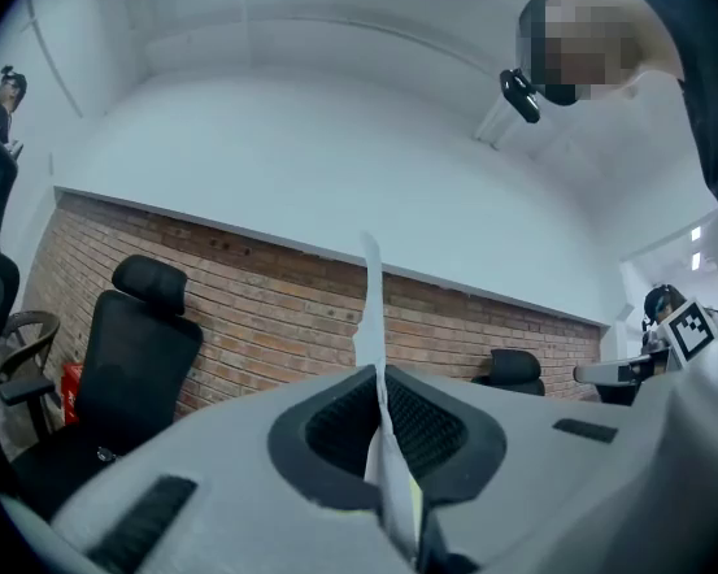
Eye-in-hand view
Checking: how far is pixel (397, 231) from my camera right now? Report lengths in inches. No need to be exact. 33 inches.
Checking: how far is pixel (532, 330) from my camera right now? Report lengths in inches. No need to be exact. 40 inches.
Checking: how far is pixel (461, 137) from my camera right now? Report lengths in inches. No need to be exact. 46 inches.
Checking: how far is pixel (247, 198) from my camera right now? Report lengths in inches. No need to be exact. 30 inches.
